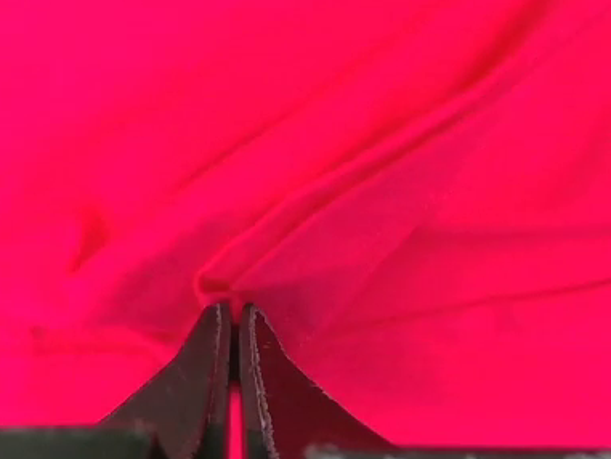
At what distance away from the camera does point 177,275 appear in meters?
0.148

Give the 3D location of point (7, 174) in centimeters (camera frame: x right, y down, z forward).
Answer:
(-7.1, -1.3, 14.5)

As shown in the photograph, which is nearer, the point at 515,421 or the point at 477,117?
the point at 477,117

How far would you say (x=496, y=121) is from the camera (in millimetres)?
136

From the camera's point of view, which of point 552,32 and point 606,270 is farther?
point 606,270

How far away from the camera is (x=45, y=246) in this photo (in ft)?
0.485

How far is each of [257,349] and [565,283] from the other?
7.9 centimetres

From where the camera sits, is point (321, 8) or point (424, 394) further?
point (424, 394)

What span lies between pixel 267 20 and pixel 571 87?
64 millimetres

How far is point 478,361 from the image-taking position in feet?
0.513

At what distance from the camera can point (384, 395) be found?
16.0cm

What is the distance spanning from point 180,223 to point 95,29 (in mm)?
47

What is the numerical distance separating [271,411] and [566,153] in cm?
9.0

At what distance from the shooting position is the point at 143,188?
14.4 cm

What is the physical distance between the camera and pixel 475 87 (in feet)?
0.434

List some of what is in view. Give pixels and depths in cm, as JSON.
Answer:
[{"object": "red cloth", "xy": [37, 95], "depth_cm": 14.1}]

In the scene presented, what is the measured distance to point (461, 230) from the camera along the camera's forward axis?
0.478 feet

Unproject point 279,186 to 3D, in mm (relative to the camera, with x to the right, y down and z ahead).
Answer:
(-6, -9, 140)
